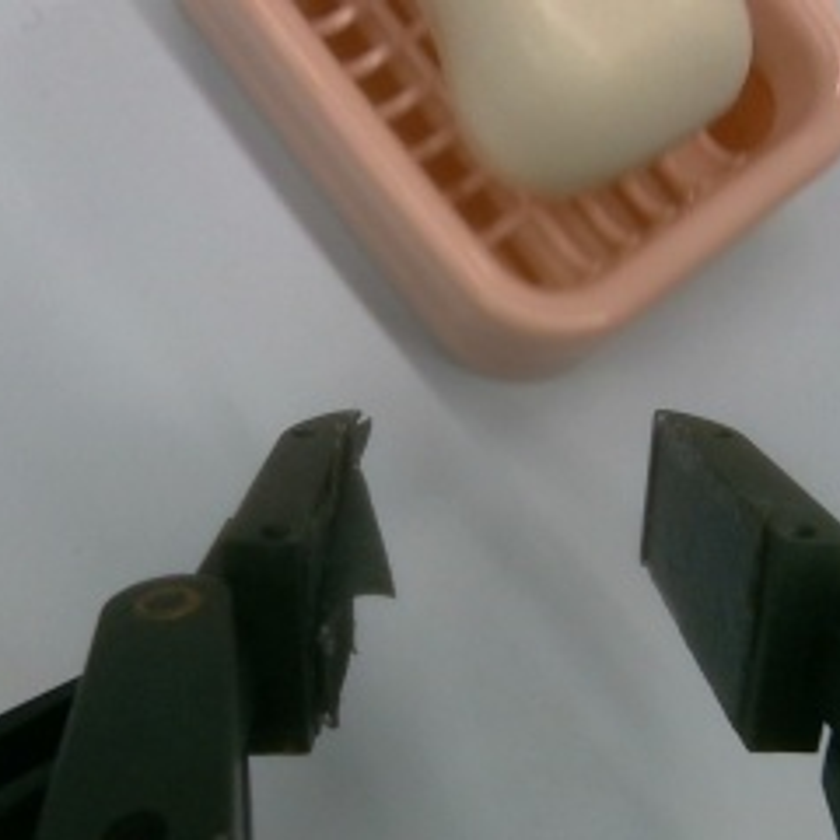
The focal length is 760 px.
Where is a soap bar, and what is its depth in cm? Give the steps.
Pixel: (589, 78)
Opposite edges: (456, 98), (733, 98)
Apparent span = 733 - 456 = 277 px
Actual span ≈ 4.3 cm
Depth = focal length * actual span / apparent span = 760 * 4.3 / 277 = 11.8 cm
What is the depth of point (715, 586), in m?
0.081
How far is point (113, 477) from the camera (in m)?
0.140
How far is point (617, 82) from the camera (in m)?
0.109
